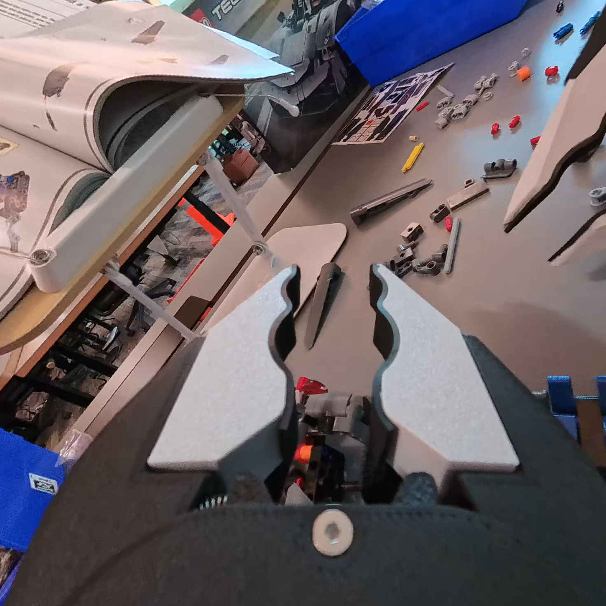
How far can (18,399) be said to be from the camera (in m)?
2.276

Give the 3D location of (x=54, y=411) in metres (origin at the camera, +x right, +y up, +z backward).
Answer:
(-2.431, -1.085, -3.600)

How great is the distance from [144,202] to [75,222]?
53mm

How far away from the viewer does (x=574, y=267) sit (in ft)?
0.559

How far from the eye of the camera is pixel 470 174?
0.277 meters

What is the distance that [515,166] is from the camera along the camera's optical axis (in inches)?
9.55

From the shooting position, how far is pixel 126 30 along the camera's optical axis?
0.359 metres

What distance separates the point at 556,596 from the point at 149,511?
0.061m

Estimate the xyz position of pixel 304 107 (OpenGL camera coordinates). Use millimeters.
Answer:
(10, 353, -600)

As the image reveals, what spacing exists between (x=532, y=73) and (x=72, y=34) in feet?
1.470

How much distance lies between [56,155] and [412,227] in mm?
274

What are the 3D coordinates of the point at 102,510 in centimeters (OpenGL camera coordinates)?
(-3.3, -3.5, -5.9)

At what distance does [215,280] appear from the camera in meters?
0.542

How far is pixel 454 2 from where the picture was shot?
0.413 metres

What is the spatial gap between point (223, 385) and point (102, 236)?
0.729 ft

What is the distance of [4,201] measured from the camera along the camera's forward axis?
24.6cm

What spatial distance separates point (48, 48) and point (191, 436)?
39.1 cm

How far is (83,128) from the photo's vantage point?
0.786ft
